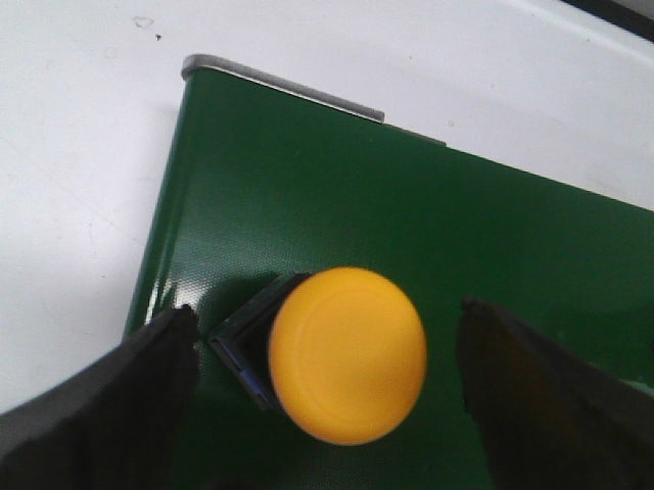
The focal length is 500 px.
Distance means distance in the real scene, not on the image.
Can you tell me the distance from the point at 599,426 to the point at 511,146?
27.4 cm

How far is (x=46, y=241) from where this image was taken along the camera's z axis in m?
0.22

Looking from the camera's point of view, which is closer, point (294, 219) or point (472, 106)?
point (294, 219)

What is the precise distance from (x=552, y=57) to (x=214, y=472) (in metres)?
0.33

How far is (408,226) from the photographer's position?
0.21 meters

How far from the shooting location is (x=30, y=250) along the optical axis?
0.22m

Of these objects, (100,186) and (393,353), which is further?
(100,186)

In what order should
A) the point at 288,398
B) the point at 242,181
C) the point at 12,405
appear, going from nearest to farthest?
the point at 288,398
the point at 242,181
the point at 12,405

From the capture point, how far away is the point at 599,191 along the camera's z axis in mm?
342

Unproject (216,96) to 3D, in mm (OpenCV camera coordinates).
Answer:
(-42, -47, 188)

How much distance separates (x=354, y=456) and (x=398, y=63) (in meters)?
0.22

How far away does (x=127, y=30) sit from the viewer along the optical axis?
9.80 inches

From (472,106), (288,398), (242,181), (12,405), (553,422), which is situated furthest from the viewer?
(472,106)

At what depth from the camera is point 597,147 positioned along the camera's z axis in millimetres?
347

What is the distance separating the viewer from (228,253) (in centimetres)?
18.2

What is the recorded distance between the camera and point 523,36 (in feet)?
1.11

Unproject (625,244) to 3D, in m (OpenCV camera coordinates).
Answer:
(0.147, 0.011, 0.249)

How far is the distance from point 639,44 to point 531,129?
0.13 m

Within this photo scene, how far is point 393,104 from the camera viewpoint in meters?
0.30

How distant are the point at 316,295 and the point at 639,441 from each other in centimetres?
6.7

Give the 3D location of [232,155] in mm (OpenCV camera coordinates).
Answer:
(-35, -25, 187)
